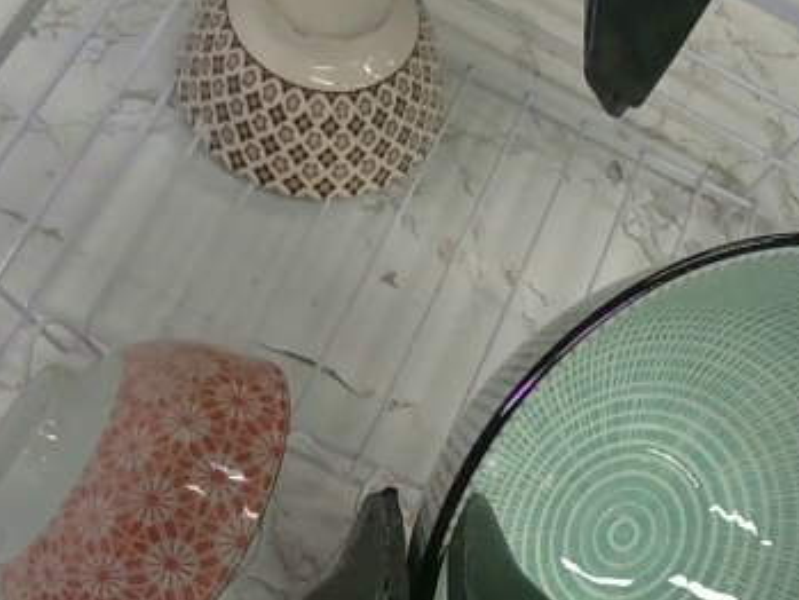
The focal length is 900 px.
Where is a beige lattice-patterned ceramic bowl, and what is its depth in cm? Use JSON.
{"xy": [310, 67], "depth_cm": 33.6}
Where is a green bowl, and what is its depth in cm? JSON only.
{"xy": [768, 461], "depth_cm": 16.6}
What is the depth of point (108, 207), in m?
0.38
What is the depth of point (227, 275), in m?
0.39
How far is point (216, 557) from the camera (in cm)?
24.2
